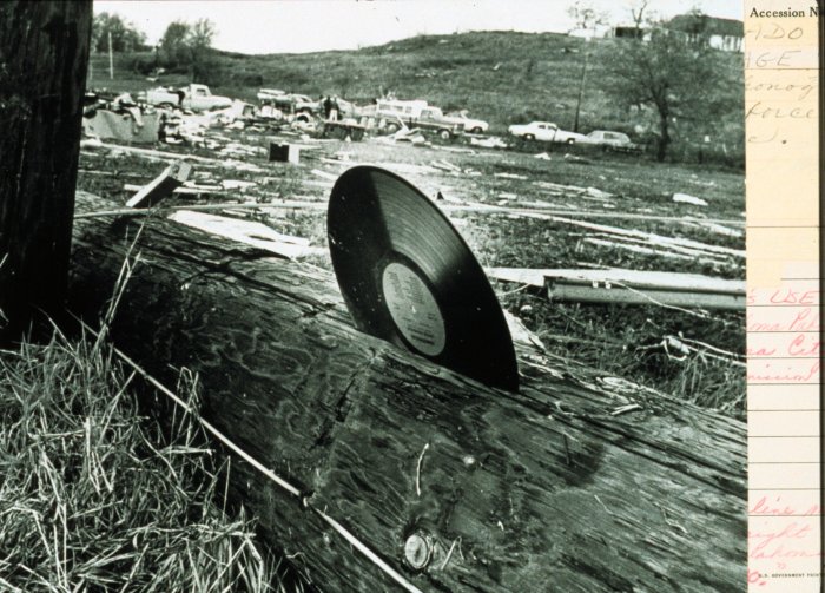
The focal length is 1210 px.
[request] What depth would a depth sensor at the camera report for the black lp record at (x=416, y=277)? Round it.
[reply] It's about 4 ft away.
[request] From the camera, how far is the spot at (x=54, y=502)? Round it.
[reply] The camera is 4 ft from the spot at (x=54, y=502).
[request] I'm trying to figure out if the spot at (x=46, y=27) or the spot at (x=316, y=126) is closer to the camera. Which?
[reply] The spot at (x=46, y=27) is closer to the camera.
[request] Along the viewing direction, how far away is the spot at (x=560, y=440)? Round it.
[reply] About 4 ft.
[request] How much distance lies between the spot at (x=316, y=126) and the spot at (x=54, y=502), point to point? Round it.
[reply] The distance is about 2 ft.
